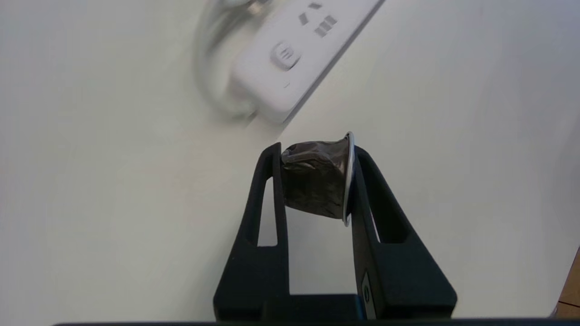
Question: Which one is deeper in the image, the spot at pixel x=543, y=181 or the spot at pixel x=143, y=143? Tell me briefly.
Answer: the spot at pixel x=543, y=181

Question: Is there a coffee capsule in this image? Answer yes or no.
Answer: yes

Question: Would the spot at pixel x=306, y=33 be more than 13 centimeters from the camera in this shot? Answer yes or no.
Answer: yes

